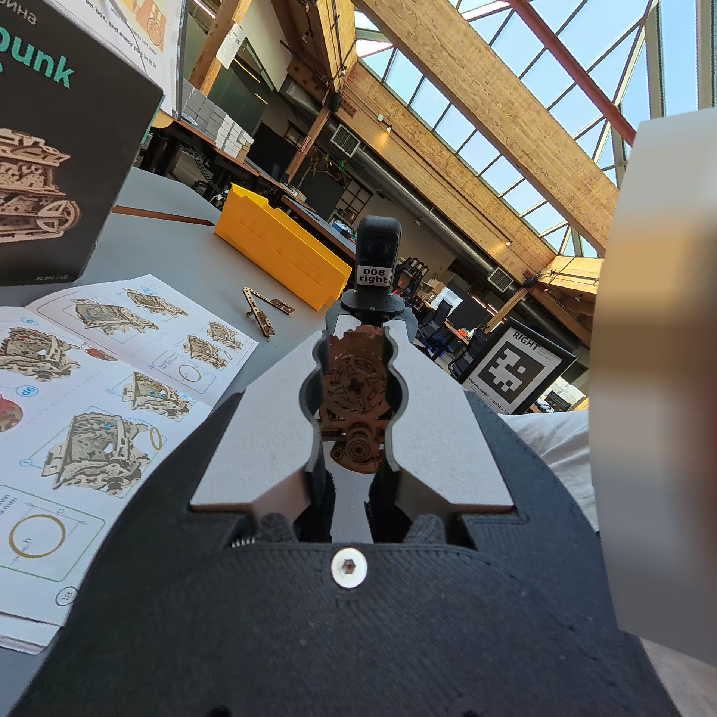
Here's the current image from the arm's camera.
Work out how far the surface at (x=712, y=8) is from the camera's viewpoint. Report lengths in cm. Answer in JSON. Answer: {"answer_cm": 331.6}
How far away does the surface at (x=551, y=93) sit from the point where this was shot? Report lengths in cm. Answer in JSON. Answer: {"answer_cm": 462.2}
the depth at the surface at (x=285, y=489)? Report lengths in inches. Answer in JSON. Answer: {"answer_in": 2.6}
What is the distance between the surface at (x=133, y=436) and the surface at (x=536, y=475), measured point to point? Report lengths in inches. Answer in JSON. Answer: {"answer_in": 8.1}
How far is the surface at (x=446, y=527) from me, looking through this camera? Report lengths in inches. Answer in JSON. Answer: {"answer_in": 2.5}
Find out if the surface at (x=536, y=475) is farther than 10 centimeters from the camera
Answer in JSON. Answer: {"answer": false}
